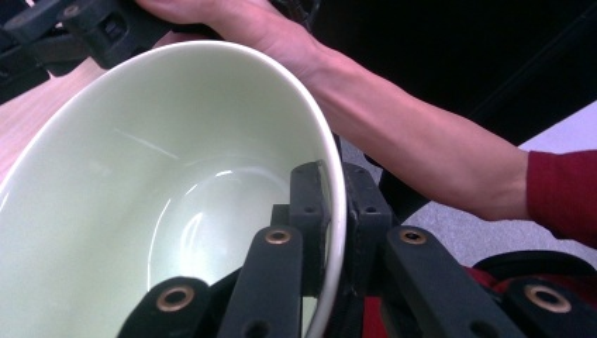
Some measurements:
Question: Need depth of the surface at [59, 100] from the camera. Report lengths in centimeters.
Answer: Roughly 26.9 centimeters from the viewpoint.

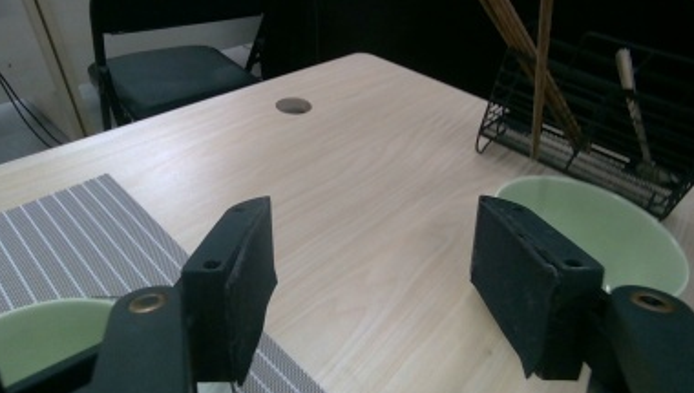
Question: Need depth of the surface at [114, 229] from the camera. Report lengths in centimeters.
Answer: Roughly 33.3 centimeters from the viewpoint.

